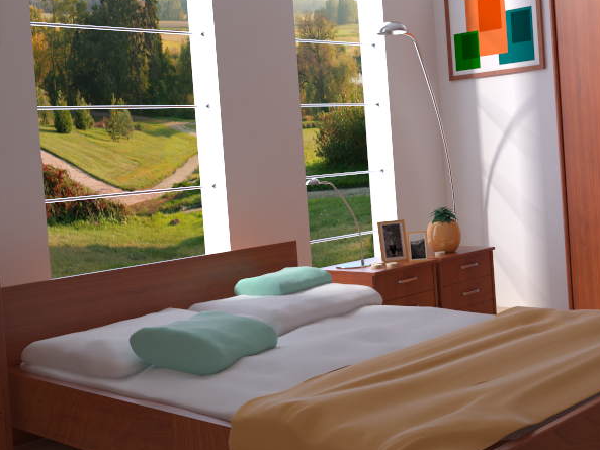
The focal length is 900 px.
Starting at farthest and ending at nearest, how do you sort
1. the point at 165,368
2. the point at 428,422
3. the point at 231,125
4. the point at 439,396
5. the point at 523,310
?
the point at 231,125 > the point at 523,310 > the point at 165,368 > the point at 439,396 > the point at 428,422

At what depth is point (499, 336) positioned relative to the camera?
9.09 feet

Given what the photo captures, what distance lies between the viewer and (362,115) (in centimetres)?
695

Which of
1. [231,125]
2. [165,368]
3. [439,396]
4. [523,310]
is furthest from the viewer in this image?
[231,125]

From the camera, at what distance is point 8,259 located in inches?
138

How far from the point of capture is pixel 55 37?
586 cm

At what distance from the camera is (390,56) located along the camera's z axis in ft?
16.3

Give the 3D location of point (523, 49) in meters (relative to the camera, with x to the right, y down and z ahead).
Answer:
(1.23, -0.97, 4.82)

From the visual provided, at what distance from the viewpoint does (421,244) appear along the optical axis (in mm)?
4117

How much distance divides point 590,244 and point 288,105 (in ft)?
5.29

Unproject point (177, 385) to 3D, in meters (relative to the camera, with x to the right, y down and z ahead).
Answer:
(-0.35, 0.46, 2.65)

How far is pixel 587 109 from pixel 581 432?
234 centimetres

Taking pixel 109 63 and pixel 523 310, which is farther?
pixel 109 63

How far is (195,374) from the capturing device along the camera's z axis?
277cm

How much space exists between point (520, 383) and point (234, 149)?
228cm

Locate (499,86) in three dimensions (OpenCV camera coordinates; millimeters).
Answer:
(1125, -783, 4975)

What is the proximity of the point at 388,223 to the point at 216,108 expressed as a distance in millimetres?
963

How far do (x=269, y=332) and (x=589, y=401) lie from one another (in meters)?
1.18

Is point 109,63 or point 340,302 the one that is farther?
point 109,63

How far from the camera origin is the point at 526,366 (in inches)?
97.0

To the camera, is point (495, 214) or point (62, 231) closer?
point (495, 214)

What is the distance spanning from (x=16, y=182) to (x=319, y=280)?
49.1 inches

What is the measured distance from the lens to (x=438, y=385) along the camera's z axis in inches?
91.8
